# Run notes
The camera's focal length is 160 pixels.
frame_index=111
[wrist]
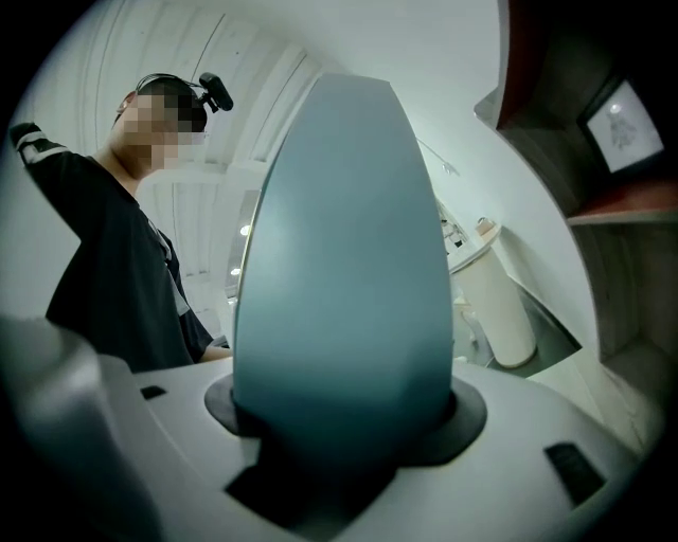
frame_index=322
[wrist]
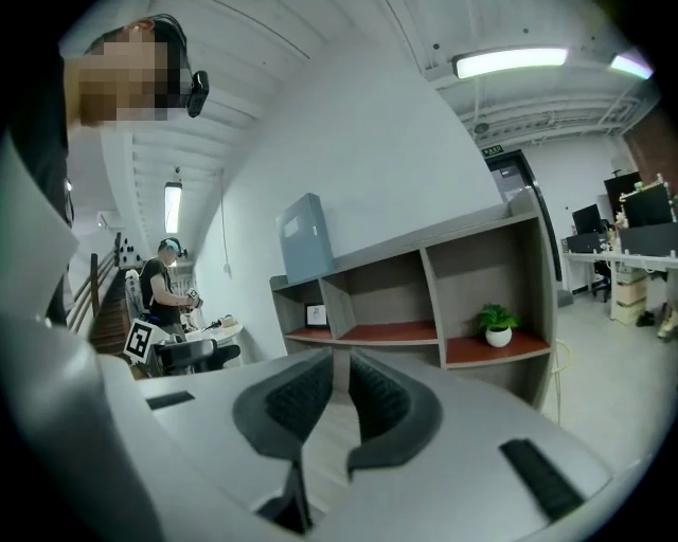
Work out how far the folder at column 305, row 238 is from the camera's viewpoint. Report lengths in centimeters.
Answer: roughly 61 cm
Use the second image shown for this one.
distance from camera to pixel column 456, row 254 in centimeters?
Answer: roughly 40 cm
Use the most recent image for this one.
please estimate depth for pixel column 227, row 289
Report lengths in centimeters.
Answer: roughly 158 cm
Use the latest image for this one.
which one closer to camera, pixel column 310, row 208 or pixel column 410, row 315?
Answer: pixel column 410, row 315
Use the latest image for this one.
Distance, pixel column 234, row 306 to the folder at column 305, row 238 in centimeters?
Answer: roughly 141 cm
